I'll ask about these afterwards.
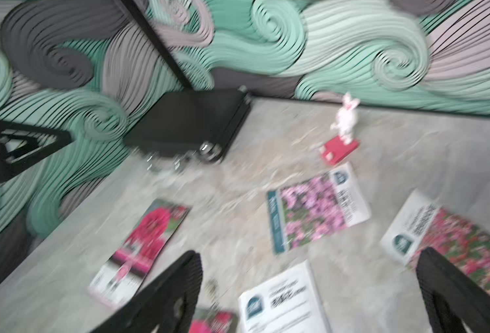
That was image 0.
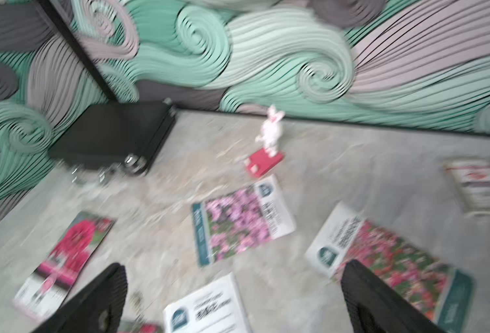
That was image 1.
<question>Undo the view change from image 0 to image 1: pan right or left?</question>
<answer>left</answer>
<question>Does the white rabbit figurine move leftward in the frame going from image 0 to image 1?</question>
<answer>yes</answer>
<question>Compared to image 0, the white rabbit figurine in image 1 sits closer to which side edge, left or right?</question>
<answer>left</answer>
